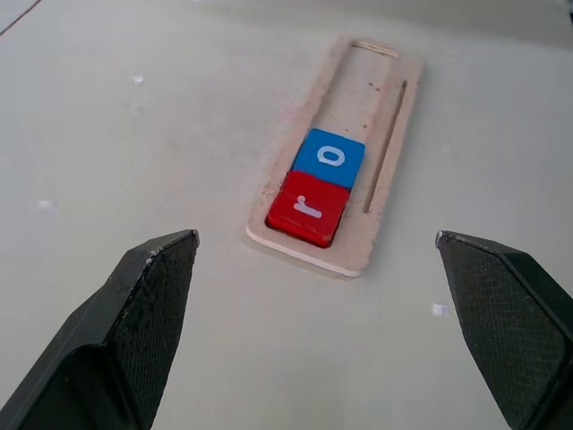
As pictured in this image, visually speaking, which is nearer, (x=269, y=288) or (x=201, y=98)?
(x=269, y=288)

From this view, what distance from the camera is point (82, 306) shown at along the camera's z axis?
0.209ft

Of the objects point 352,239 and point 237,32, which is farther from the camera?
point 237,32

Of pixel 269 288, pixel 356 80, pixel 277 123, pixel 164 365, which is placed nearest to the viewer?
pixel 164 365

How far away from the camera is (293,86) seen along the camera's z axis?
21.9 centimetres

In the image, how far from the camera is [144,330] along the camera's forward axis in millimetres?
67

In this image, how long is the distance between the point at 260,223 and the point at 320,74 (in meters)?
0.11

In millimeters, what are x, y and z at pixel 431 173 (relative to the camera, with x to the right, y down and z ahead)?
(80, -24, 194)

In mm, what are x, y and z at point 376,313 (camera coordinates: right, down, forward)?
(39, 42, 153)

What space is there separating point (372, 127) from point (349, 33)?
0.09 metres

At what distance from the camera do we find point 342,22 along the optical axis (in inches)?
10.07

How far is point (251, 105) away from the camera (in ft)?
0.69

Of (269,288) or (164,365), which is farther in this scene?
(269,288)

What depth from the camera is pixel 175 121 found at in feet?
0.66

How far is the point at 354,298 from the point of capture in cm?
15.6

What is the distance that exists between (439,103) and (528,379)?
0.639 ft

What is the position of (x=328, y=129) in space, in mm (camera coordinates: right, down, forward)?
(24, -50, 202)

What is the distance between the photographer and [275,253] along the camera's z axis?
163mm

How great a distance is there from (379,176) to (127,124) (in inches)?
5.56

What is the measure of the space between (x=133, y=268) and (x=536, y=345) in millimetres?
78

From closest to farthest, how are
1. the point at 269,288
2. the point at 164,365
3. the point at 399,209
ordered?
the point at 164,365, the point at 269,288, the point at 399,209

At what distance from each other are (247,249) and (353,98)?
0.389 feet

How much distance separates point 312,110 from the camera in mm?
203
